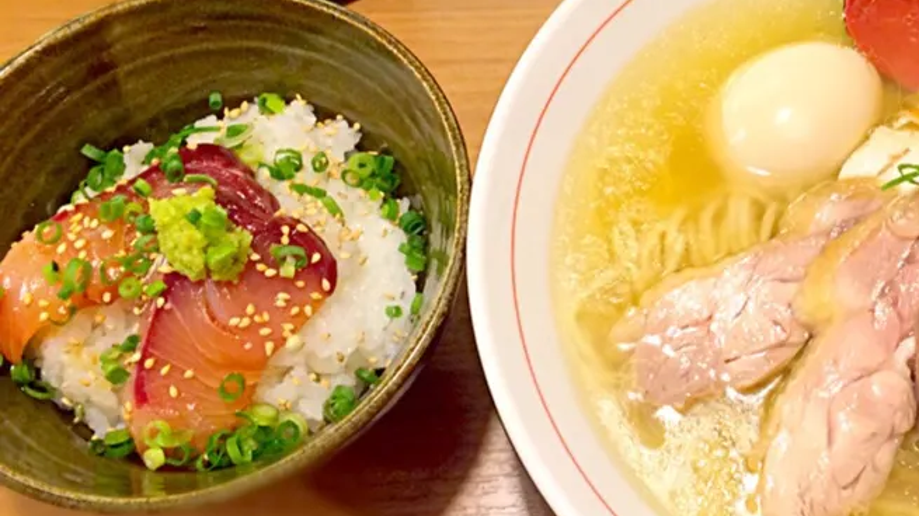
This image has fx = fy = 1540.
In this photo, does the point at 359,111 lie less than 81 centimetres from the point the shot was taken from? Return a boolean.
true
